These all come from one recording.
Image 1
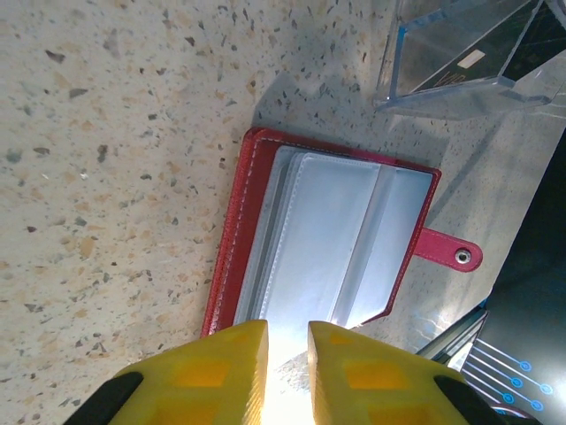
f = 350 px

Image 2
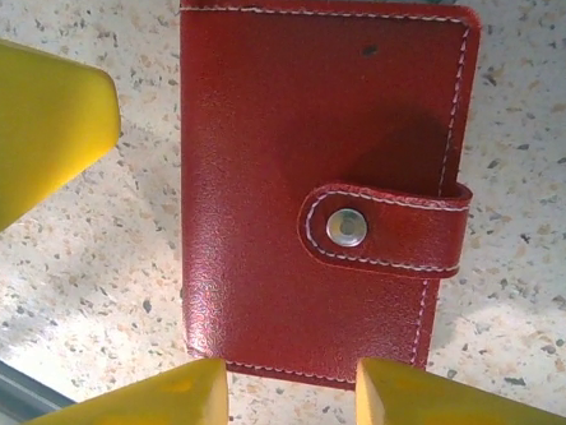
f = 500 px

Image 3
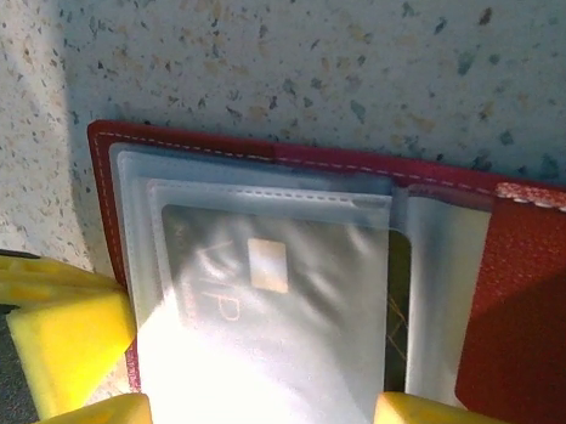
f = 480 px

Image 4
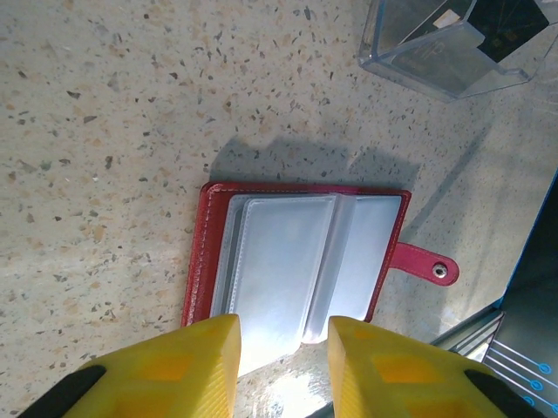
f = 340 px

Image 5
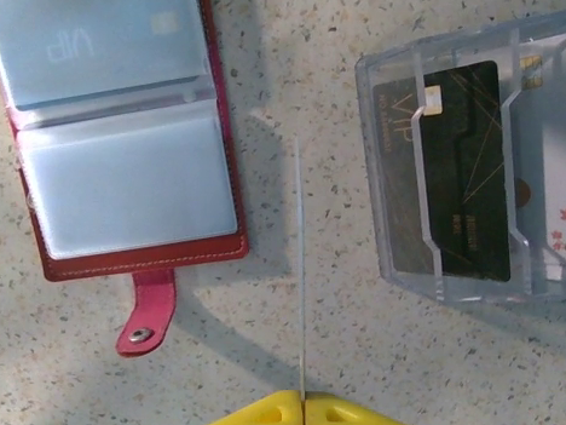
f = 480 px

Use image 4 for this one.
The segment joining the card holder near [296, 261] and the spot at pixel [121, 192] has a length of 0.090 m.
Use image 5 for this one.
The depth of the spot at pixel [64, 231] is 0.230 m.
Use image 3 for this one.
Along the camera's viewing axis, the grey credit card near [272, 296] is 0.111 m out.
